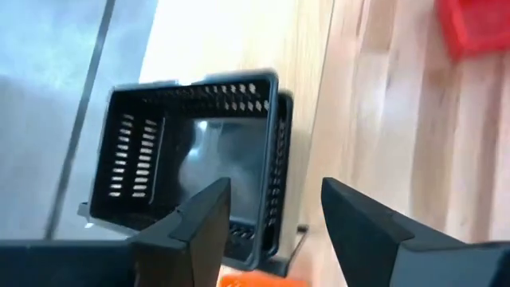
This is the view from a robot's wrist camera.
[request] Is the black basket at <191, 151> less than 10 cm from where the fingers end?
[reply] no
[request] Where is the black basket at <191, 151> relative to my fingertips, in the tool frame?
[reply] left by 7.9 cm, down by 4.3 cm, forward by 15.6 cm
